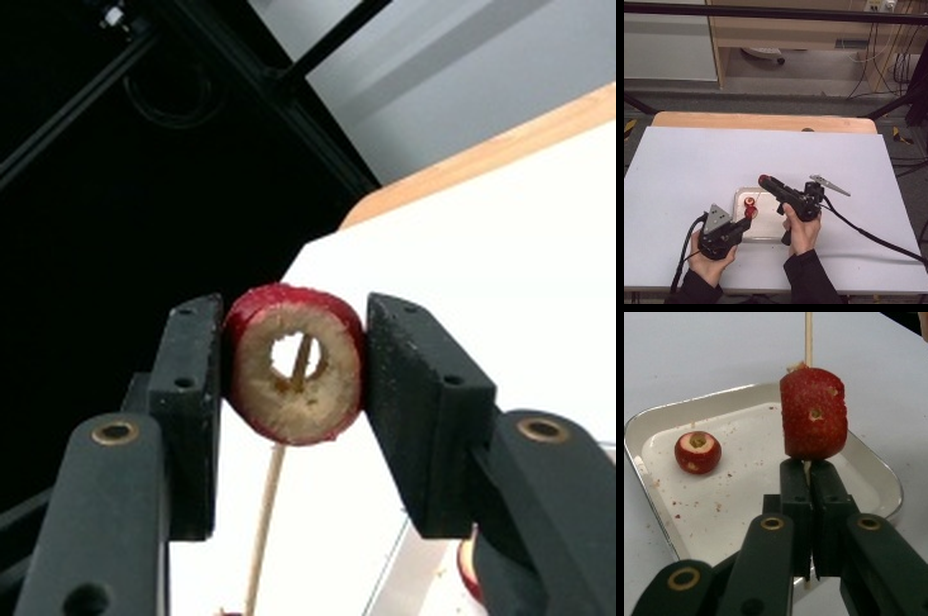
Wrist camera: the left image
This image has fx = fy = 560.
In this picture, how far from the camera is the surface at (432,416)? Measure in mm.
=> Roughly 76 mm from the viewpoint.
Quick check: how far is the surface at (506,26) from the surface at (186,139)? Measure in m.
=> I'd say 0.904 m.
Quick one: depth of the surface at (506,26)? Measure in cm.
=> 150.2 cm or so.
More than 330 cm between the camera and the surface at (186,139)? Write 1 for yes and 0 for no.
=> 0
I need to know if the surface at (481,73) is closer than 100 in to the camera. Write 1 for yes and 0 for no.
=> 1
